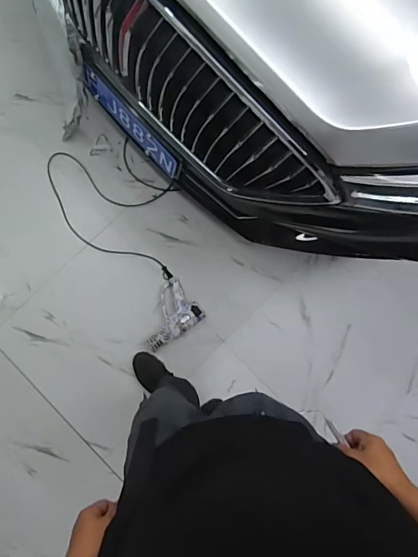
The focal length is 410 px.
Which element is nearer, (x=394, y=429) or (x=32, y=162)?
(x=32, y=162)

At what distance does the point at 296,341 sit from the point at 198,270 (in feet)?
1.489

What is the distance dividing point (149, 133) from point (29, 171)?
0.602 meters

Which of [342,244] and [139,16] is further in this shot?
[342,244]

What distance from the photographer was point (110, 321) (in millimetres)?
1499

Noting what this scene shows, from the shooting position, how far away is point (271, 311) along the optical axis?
162.4 centimetres

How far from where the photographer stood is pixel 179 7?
30.39 inches

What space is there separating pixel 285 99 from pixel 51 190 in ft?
3.211

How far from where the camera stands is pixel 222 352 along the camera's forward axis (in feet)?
5.210

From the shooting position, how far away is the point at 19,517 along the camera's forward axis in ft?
4.527

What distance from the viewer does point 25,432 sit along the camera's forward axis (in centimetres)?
141.6

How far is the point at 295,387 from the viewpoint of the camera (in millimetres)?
1600

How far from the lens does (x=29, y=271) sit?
1.433m

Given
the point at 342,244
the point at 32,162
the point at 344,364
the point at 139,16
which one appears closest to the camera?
the point at 139,16

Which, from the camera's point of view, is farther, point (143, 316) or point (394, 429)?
point (394, 429)

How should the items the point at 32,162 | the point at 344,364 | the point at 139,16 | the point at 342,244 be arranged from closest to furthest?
the point at 139,16, the point at 342,244, the point at 32,162, the point at 344,364

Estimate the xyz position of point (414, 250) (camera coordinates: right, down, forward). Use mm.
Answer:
(568, -81, 1263)

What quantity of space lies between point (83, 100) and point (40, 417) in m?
1.116

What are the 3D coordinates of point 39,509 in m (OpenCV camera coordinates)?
(-0.601, 0.816, 1.388)

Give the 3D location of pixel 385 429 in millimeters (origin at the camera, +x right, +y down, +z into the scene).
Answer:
(645, 566, 1666)

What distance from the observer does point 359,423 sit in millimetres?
1645

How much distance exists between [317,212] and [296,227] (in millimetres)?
129

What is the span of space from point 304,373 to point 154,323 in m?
0.600
